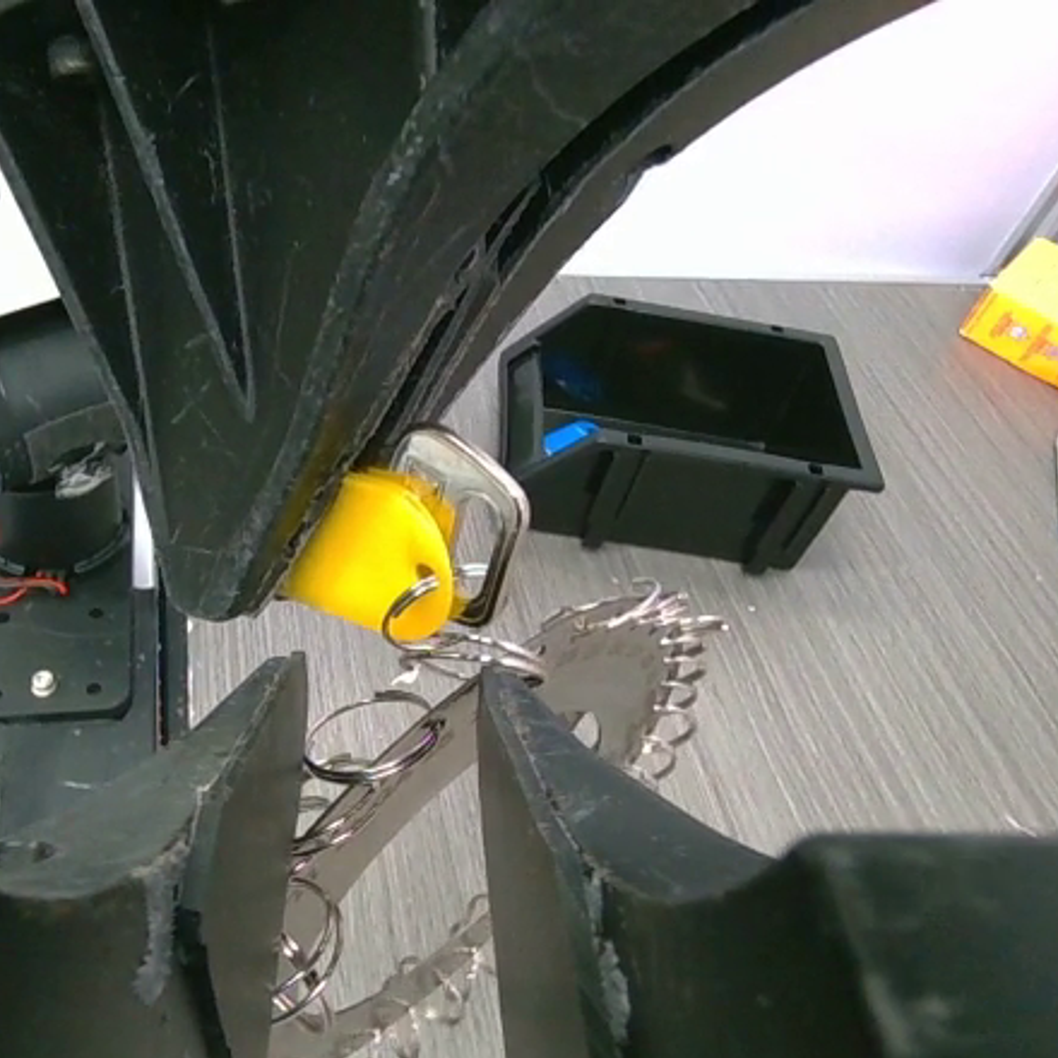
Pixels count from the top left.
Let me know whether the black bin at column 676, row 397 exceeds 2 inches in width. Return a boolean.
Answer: True
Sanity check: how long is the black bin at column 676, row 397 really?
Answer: 7.3 inches
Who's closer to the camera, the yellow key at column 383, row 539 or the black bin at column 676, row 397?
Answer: The yellow key
